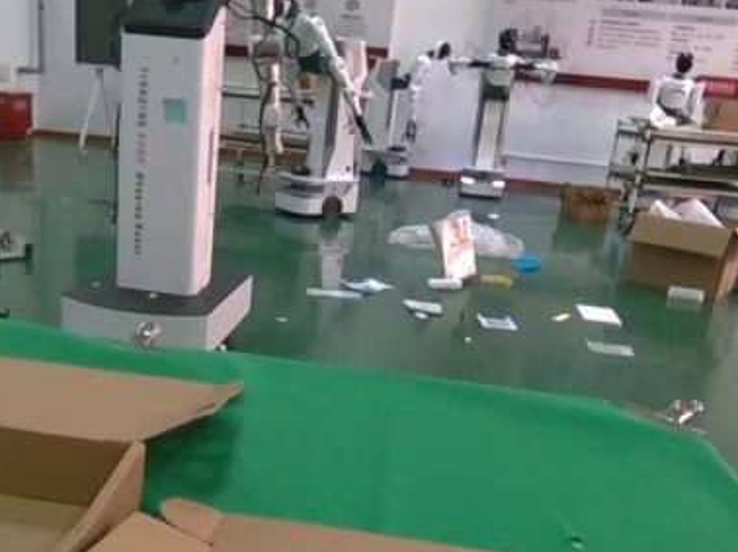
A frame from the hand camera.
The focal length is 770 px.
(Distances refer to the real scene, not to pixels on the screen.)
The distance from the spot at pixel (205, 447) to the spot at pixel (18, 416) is 0.14 m.
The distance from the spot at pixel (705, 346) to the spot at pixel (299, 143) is 3.34 m.
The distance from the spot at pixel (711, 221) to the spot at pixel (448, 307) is 1.78 m.
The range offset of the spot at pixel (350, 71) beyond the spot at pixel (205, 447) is 5.05 m.
